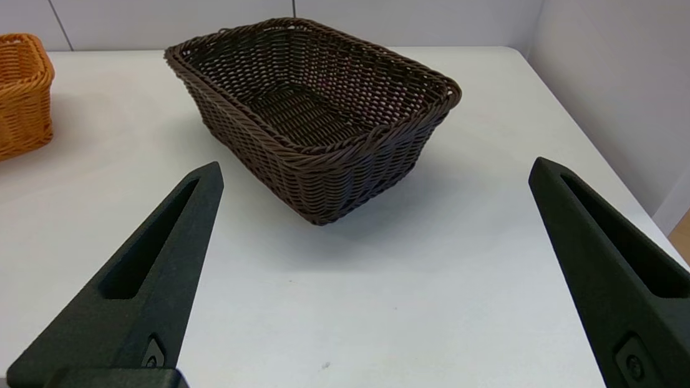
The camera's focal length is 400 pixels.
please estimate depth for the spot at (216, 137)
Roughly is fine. 20 inches
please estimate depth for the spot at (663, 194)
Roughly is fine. 16 inches
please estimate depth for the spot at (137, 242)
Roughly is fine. 3 inches
